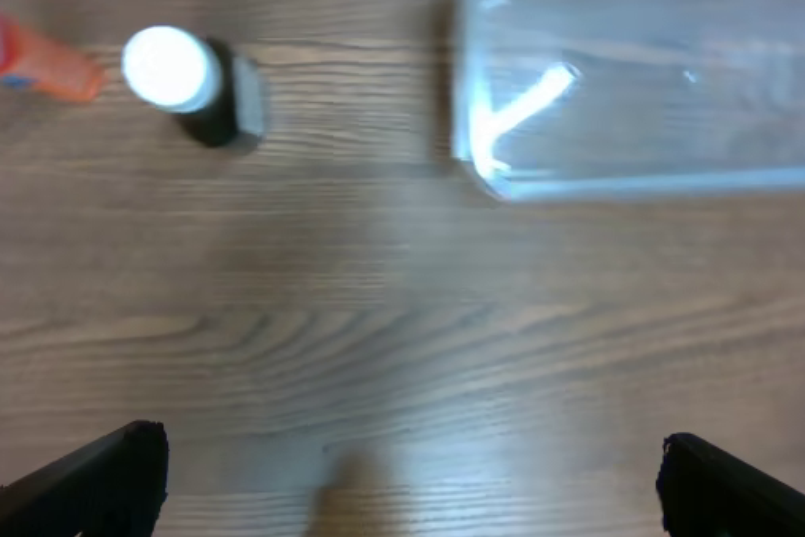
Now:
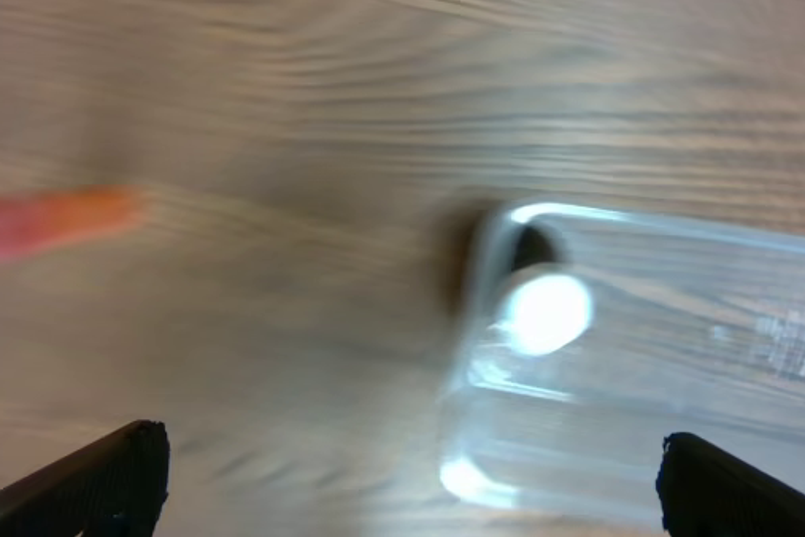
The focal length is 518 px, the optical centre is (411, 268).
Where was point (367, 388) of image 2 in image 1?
[373, 213]
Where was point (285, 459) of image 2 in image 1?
[305, 313]
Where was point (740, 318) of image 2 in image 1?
[707, 59]
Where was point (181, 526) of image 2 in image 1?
[211, 418]
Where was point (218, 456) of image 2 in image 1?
[234, 327]
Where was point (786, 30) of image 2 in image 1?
out of view
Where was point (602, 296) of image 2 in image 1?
[579, 64]
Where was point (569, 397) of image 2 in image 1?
[571, 177]
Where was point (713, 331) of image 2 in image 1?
[687, 76]
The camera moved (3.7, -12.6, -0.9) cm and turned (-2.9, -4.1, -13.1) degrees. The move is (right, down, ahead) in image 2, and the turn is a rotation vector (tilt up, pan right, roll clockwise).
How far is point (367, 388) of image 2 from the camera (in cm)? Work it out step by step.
Match in image 1: (373, 213)
Lens distortion: small
With the camera's turn undone = (373, 213) rotated by (2.9, 4.1, 13.1) degrees = (426, 184)
Shift in y = 184 − 388 = -204 px
Pixels from centre = 184 − 268 = -84 px
Depth = (focal length × move down − pixels from centre × move ahead) ÷ shift = (518 × (-12.6) − (-84) × (-0.9)) ÷ (-204) = (-6526.8 − 75.6) ÷ (-204) = -6602.4 ÷ (-204) = 32.4 cm
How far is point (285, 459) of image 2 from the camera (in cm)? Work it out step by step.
Match in image 1: (305, 313)
Lens distortion: small
With the camera's turn undone = (305, 313) rotated by (2.9, 4.1, 13.1) degrees = (339, 266)
Shift in y = 266 − 459 = -193 px
Pixels from centre = 266 − 268 = -2 px
Depth = (focal length × move down − pixels from centre × move ahead) ÷ shift = (518 × (-12.6) − (-2) × (-0.9)) ÷ (-193) = (-6526.8 − 1.8) ÷ (-193) = -6528.6 ÷ (-193) = 33.8 cm
